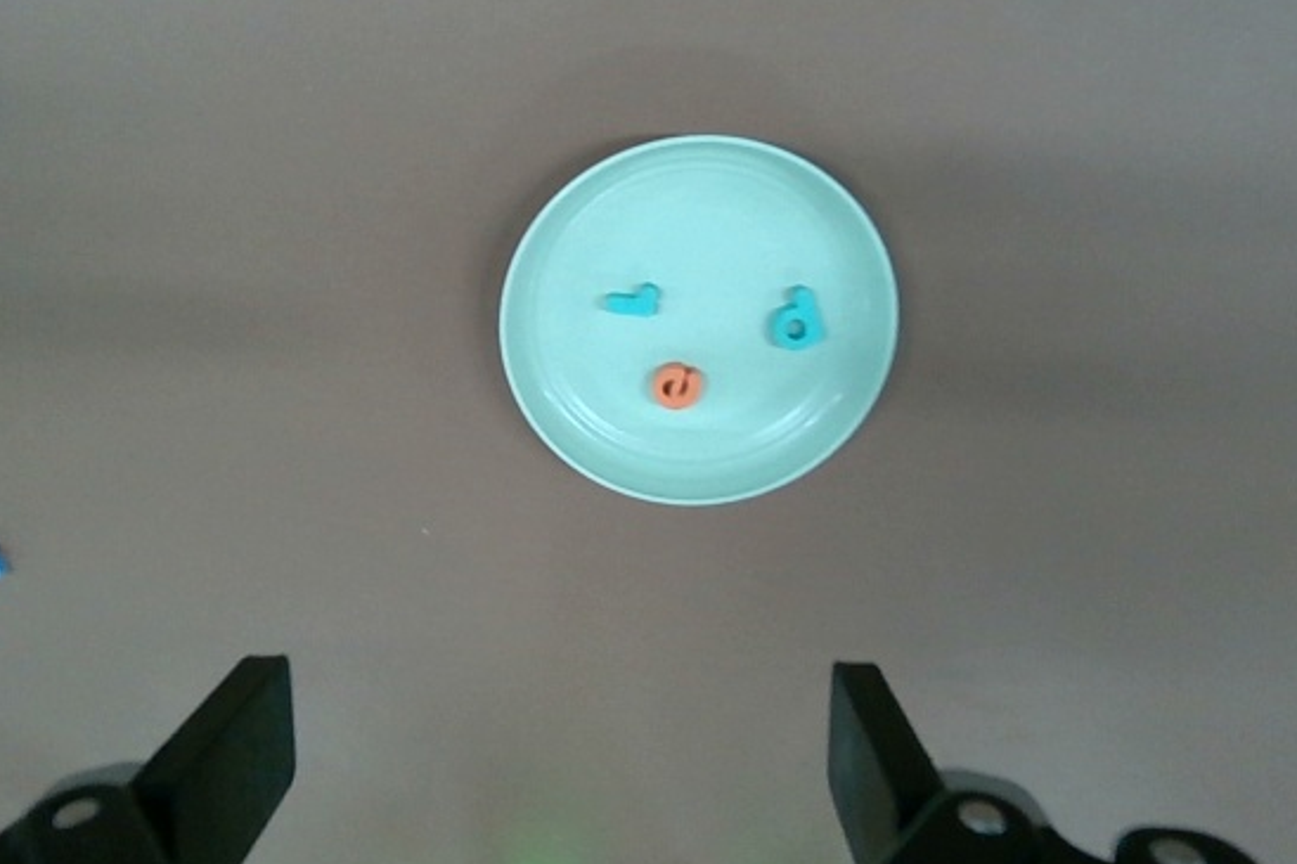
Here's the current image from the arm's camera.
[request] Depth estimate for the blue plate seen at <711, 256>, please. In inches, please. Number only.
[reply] 18.3
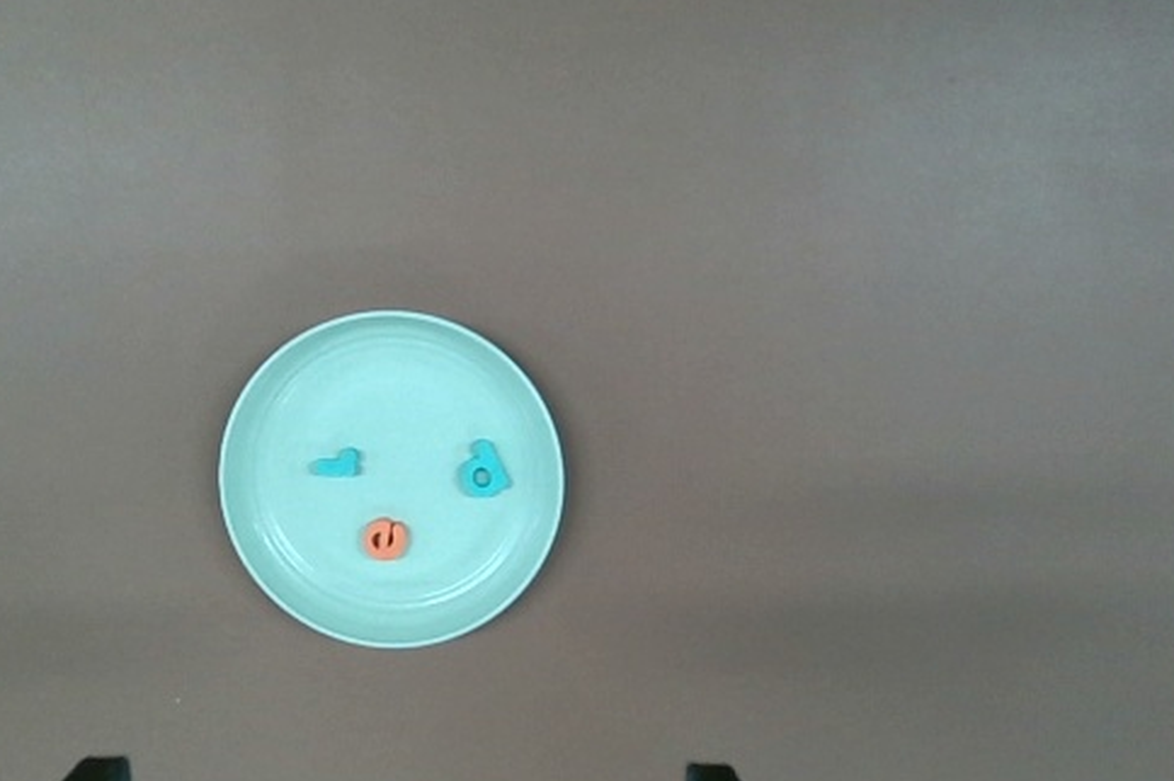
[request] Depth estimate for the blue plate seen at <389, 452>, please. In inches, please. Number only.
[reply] 22.0
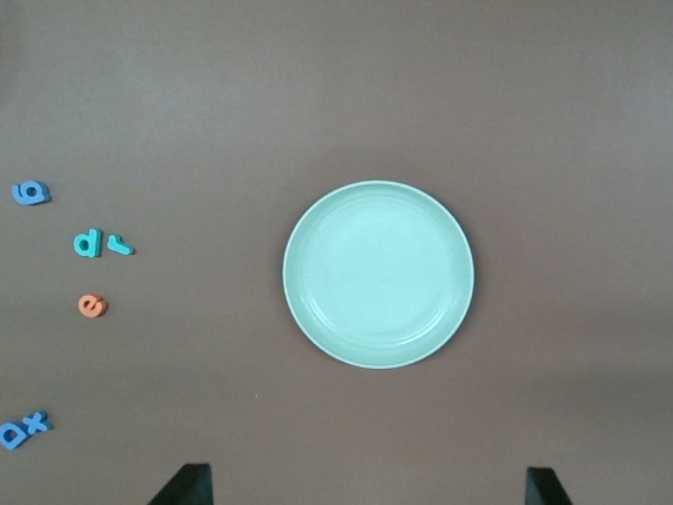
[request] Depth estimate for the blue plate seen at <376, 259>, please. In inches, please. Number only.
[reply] 22.4
